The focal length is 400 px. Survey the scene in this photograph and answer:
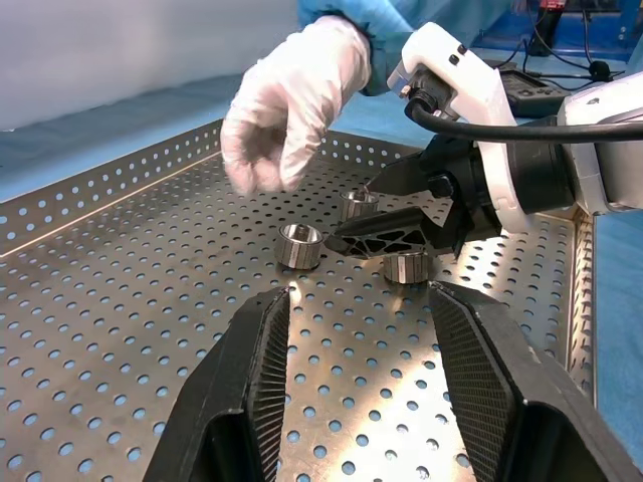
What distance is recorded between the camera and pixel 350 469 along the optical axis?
187mm

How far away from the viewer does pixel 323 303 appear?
271 millimetres

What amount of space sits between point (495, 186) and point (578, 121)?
4.7 cm

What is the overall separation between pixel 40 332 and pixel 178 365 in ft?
0.313

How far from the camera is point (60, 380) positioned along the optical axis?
220 millimetres

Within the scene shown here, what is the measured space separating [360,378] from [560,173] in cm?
15.4

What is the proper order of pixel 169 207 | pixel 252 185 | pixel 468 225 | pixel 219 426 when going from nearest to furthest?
pixel 219 426
pixel 468 225
pixel 252 185
pixel 169 207

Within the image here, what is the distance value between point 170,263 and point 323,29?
0.215 metres

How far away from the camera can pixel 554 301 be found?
0.268 metres

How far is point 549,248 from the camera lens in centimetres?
31.5

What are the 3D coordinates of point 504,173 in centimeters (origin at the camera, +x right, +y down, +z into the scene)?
(9.5, -3.6, 20.4)

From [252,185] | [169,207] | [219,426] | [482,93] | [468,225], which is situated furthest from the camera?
[169,207]

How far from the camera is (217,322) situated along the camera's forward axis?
10.36 inches

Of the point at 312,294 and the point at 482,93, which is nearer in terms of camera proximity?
the point at 482,93

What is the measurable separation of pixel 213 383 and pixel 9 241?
327 mm

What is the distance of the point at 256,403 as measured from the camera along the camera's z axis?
0.066 m

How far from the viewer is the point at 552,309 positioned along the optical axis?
26.3 centimetres

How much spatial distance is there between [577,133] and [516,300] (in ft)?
0.490

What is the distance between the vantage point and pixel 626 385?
0.775ft

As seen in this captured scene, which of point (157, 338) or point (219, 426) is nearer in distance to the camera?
point (219, 426)

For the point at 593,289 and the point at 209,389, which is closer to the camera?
the point at 209,389

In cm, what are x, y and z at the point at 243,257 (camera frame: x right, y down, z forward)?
(-6.5, 1.2, 32.0)

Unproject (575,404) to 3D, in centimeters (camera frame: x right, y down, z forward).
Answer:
(3.9, 2.5, 6.0)
